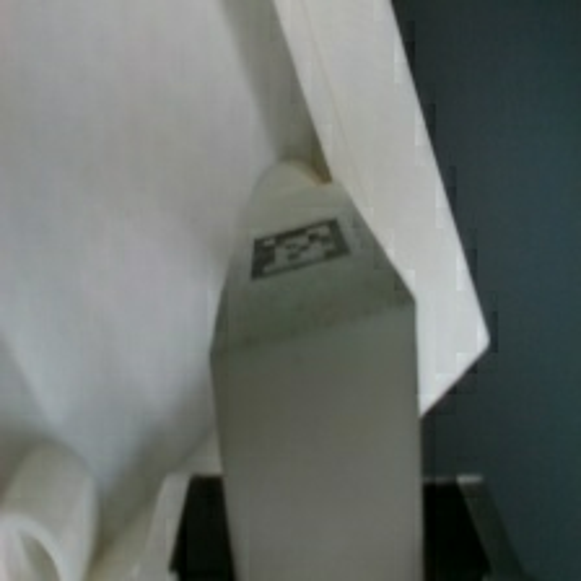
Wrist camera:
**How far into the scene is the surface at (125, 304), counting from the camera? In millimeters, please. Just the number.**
154

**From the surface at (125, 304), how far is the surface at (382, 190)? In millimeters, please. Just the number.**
97

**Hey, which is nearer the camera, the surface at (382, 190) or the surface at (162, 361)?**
surface at (382, 190)

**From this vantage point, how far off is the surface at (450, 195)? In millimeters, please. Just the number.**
151

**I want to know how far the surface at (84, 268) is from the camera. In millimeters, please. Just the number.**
151

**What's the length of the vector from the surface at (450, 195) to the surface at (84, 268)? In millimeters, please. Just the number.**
135

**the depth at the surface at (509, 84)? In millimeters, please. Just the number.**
144

